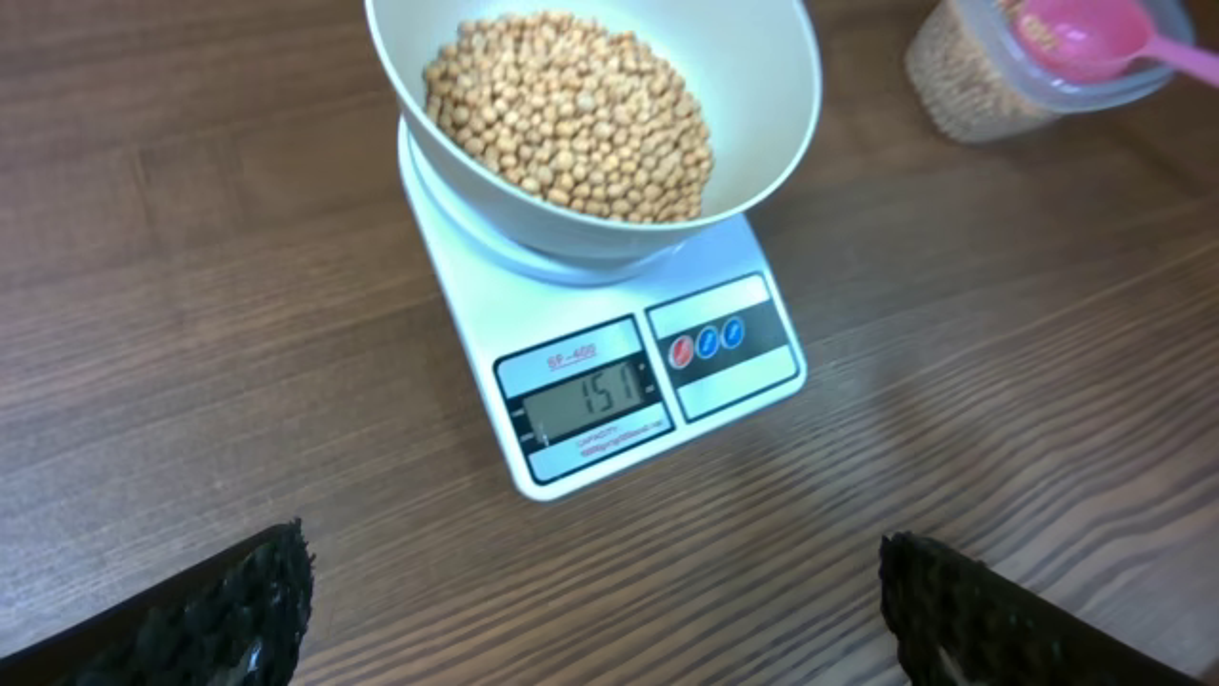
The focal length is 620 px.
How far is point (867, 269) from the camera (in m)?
0.350
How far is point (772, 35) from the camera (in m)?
0.256
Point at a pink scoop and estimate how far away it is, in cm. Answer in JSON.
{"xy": [1086, 37], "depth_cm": 37.0}
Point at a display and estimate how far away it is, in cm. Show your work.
Location: (599, 393)
Endpoints: (532, 422), (636, 381)
Size in pixels = √((636 − 532)² + (422 − 381)²) = 112 px
Actual size ≈ 4.9 cm
Distance from the camera = focal length × actual size / size in pixels = 620 × 4.9 / 112 = 27.1 cm
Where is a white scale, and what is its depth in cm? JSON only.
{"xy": [633, 353], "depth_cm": 27.5}
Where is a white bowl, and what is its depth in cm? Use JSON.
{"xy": [738, 46], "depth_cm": 27.2}
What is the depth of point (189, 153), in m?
0.267
